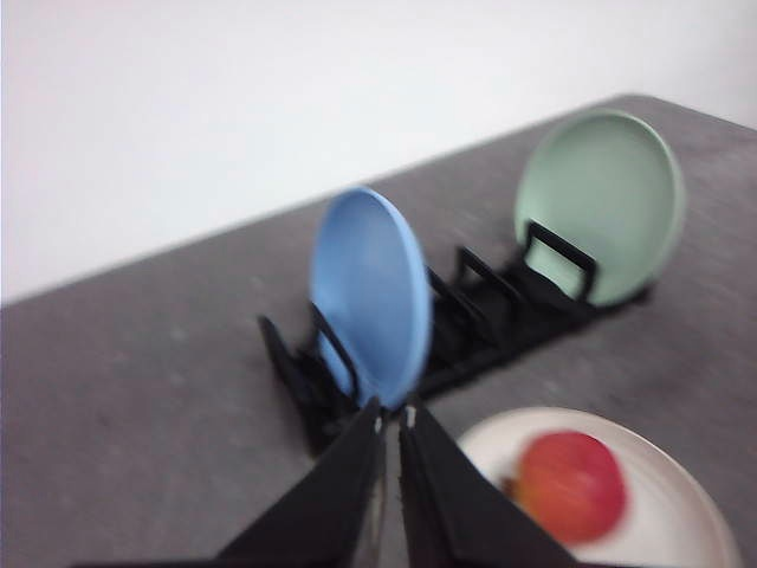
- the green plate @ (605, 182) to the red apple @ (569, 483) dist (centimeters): 33.8
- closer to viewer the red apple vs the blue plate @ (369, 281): red apple
